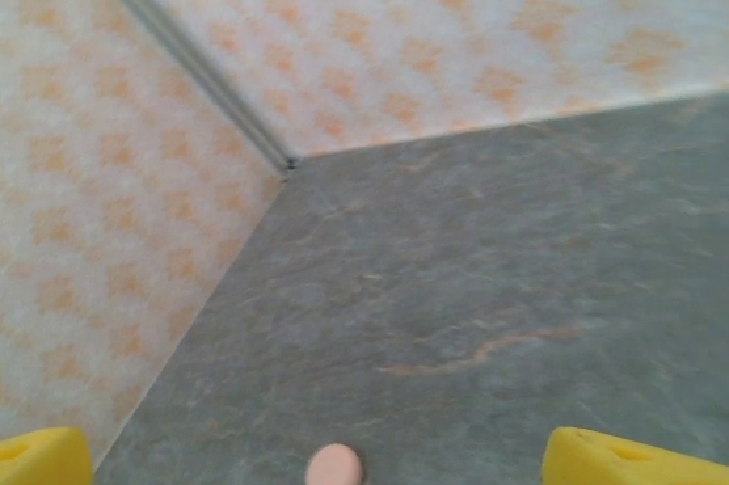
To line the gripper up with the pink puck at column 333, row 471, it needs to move 15 millimetres to the right.
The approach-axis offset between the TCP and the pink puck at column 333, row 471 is 226 millimetres.
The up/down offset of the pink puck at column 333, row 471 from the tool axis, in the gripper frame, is 261 millimetres down.
